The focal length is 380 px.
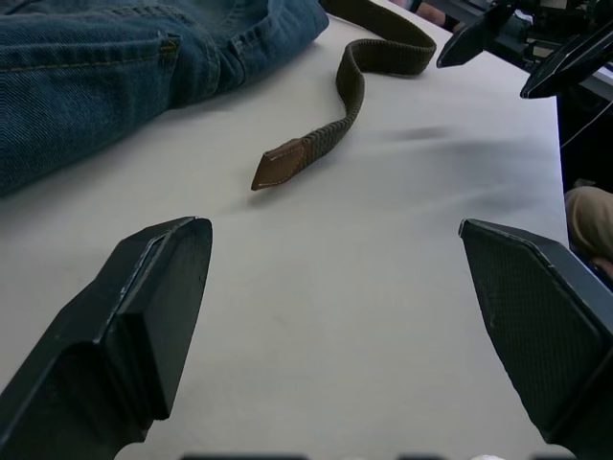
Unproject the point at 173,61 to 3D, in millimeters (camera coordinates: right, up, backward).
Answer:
(-75, 97, -216)

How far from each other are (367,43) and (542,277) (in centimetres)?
35.4

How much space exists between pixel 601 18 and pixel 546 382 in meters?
0.310

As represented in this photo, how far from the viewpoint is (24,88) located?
0.148 m

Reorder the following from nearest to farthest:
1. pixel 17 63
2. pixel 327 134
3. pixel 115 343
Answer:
pixel 115 343
pixel 17 63
pixel 327 134

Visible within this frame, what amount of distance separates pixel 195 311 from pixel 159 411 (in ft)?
0.079

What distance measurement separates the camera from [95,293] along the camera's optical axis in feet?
0.198

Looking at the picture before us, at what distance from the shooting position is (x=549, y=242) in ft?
0.241

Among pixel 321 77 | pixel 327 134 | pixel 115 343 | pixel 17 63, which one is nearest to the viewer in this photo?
pixel 115 343

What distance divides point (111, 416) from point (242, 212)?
14.4cm

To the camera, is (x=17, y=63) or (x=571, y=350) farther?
(x=17, y=63)

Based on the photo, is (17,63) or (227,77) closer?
(17,63)

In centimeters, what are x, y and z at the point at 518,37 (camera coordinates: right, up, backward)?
(17.9, 16.0, -31.0)

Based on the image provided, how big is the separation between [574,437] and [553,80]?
0.280m

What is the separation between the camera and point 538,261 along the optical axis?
2.71 inches

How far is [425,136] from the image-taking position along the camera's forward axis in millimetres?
340

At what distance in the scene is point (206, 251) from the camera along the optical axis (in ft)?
0.315

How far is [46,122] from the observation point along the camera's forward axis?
0.511ft

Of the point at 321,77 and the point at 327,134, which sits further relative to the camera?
the point at 321,77

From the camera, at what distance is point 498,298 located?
8.2cm

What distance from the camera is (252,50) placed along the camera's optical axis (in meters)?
0.274

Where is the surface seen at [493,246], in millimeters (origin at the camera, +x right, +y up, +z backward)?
(42, -4, -84)
